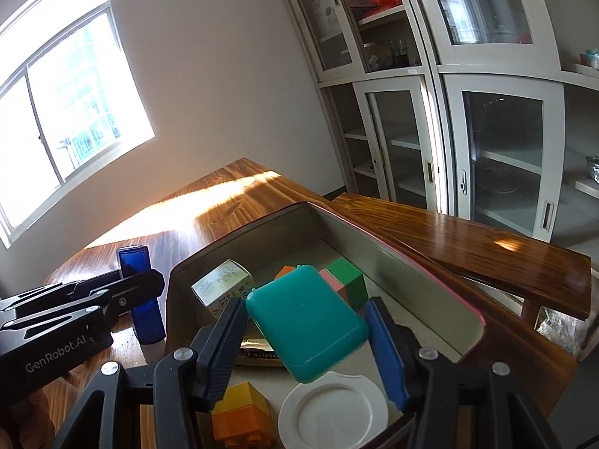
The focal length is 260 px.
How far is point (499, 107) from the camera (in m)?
0.570
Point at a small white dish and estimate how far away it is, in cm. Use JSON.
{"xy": [330, 417], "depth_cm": 12.7}
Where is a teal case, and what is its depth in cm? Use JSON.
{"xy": [303, 318], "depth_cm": 10.7}
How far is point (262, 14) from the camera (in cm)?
107.7
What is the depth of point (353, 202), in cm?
100.4
